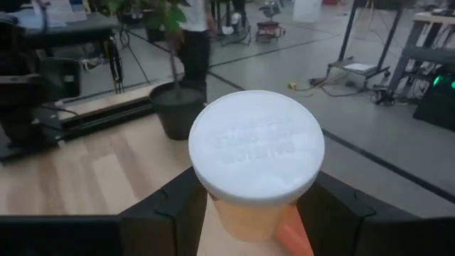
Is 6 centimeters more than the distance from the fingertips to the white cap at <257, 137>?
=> yes
